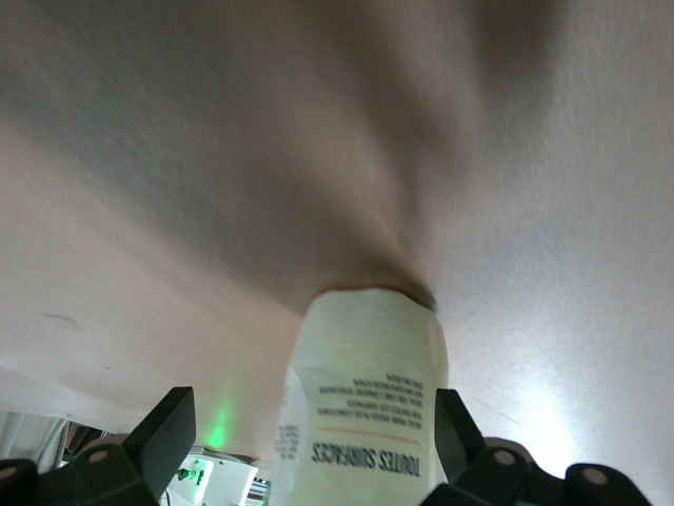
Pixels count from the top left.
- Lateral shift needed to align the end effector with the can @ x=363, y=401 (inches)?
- right: 0.8 in
